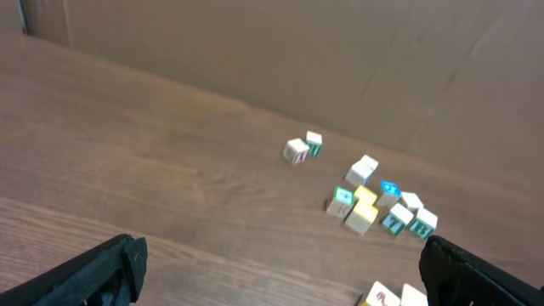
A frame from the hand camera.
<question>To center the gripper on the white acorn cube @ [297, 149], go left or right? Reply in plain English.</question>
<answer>I'd say right.</answer>
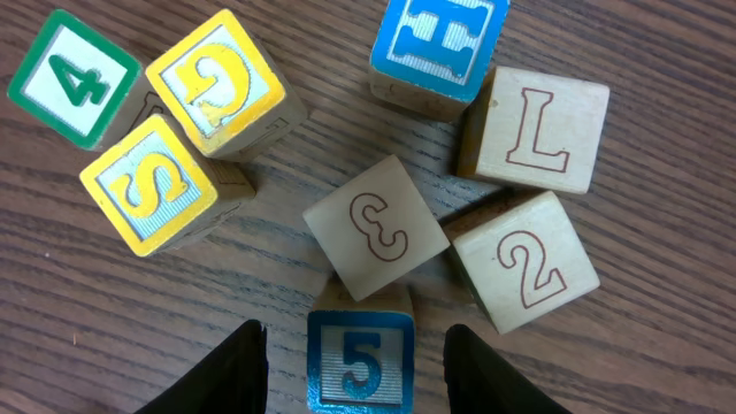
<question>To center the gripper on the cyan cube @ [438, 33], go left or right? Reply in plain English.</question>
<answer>I'd say right.</answer>
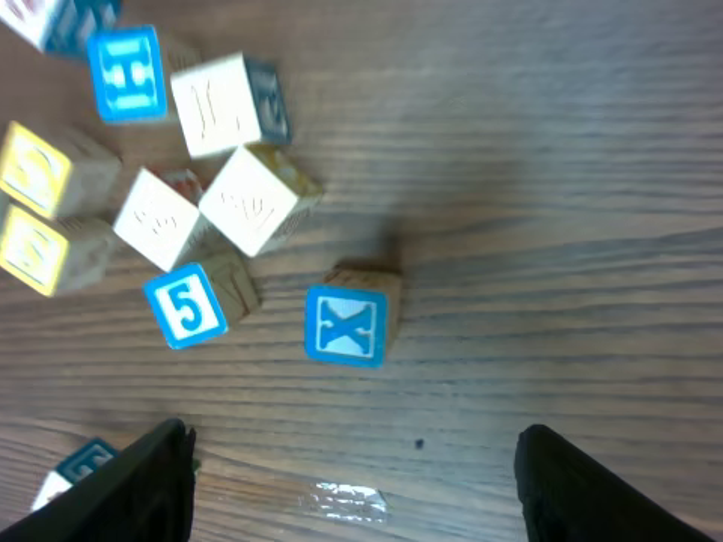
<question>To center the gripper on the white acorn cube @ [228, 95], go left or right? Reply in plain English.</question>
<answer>I'd say left.</answer>
